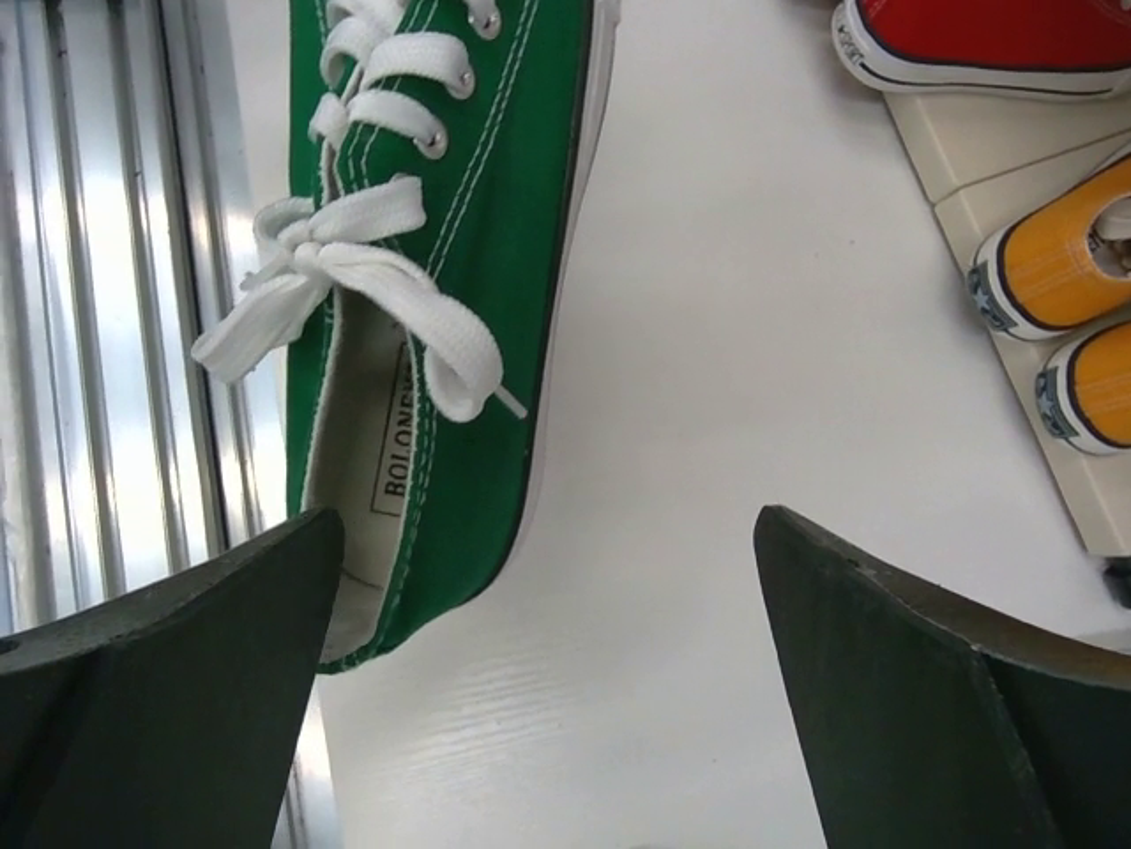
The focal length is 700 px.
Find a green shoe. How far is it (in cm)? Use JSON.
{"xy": [410, 290], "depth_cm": 12.5}
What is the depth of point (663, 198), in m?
0.399
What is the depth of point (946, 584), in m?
0.391
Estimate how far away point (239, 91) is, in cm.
37.1
